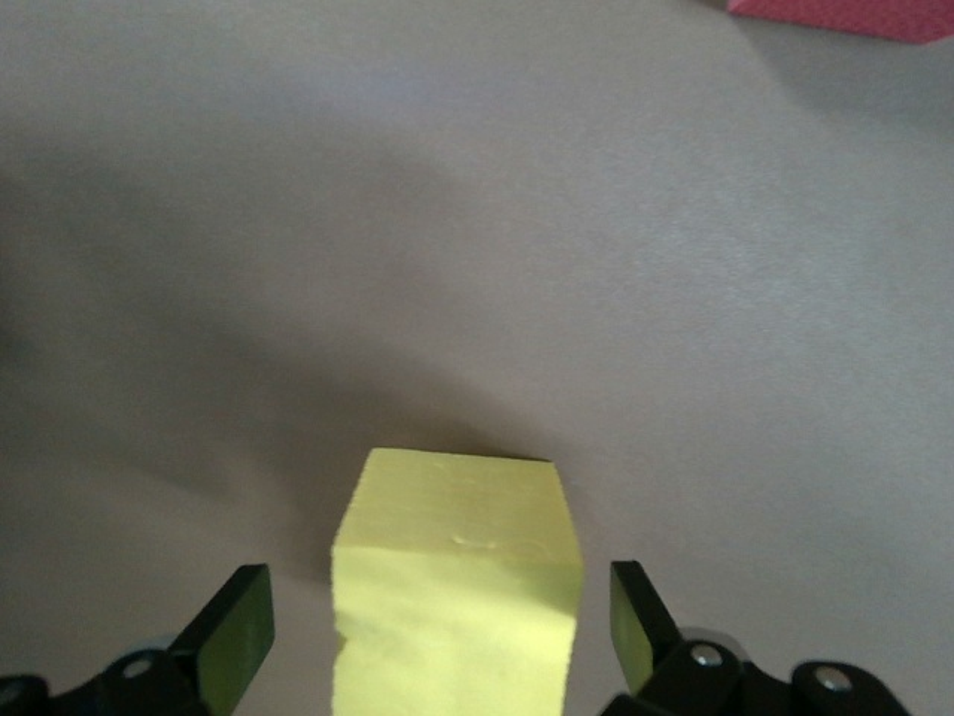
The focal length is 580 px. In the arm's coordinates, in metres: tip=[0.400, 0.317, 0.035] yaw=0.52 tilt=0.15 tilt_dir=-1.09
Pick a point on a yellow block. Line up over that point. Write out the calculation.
Yellow block: pixel (455, 581)
Spot straight below the gripper: (442, 570)
Gap right in the image ≈ 0.004 m
Gap up in the image ≈ 0.011 m
Image right, in the arm's axes = (cos(yaw), sin(yaw)) = (cos(0.52), sin(0.52)) = (0.868, 0.497)
Image up, in the arm's axes = (-sin(yaw), cos(yaw)) = (-0.497, 0.868)
Move = gap right × image right + gap up × image up = 0.004 × (0.868, 0.497) + 0.011 × (-0.497, 0.868) = (-0.002, 0.012) m
New position = tip + move = (0.400, 0.317) + (-0.002, 0.012) = (0.398, 0.329) m
Distance to move = √((-0.002)² + 0.012²) = 0.012 m
Lined up before moving (within 0.02 m)? 0.012 < 0.02, so yes
